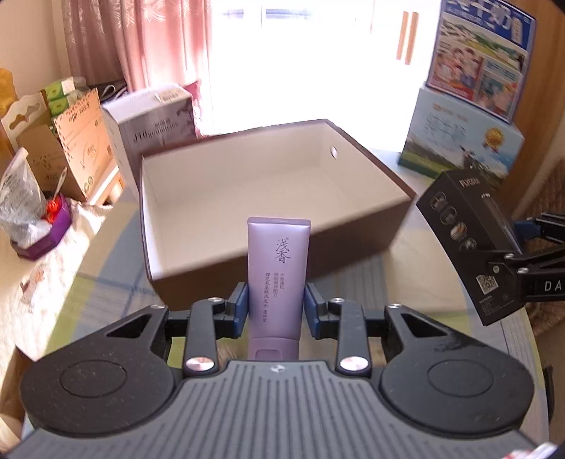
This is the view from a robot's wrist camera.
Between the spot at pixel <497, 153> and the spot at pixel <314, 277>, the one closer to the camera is the spot at pixel <314, 277>.
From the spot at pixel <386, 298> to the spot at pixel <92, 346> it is 36.6 cm.
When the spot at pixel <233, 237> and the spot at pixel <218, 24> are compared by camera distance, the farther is the spot at pixel <218, 24>.
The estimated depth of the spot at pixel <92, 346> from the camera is 5.7 cm.
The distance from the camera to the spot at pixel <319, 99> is 155.8 cm.
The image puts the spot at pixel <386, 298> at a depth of 34.7 cm.
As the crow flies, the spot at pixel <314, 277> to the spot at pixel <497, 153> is 50.0 cm.
